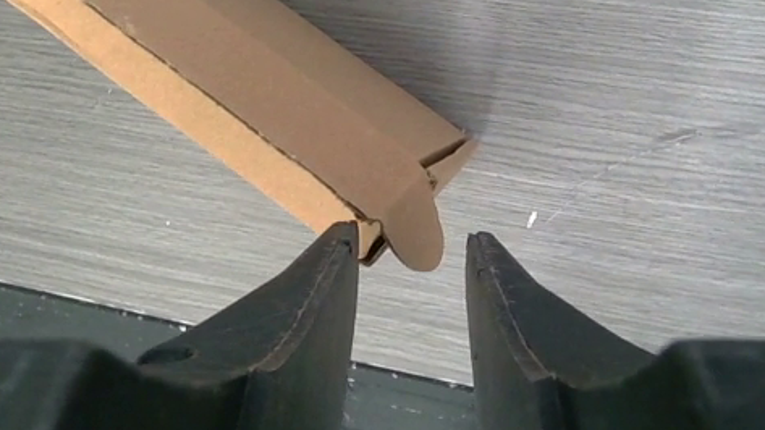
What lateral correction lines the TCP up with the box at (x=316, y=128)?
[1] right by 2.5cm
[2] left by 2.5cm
2

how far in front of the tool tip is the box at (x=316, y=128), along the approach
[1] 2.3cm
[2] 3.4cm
2

